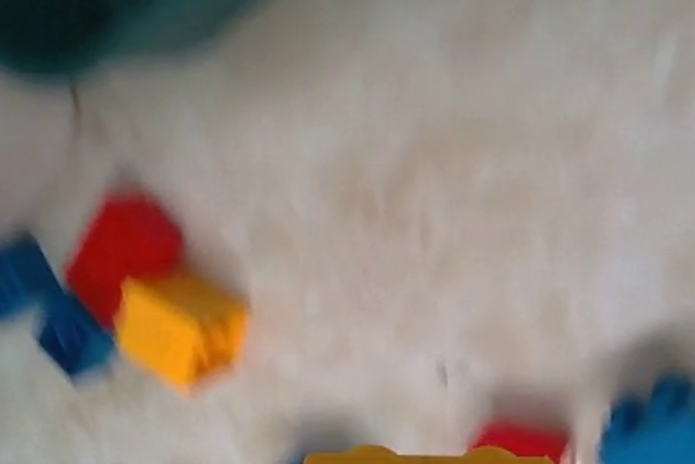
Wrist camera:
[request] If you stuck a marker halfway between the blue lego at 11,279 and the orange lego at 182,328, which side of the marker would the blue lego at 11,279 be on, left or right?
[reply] left
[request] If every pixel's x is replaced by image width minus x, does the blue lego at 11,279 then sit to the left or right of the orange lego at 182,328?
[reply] right
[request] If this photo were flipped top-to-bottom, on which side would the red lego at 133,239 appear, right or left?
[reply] left
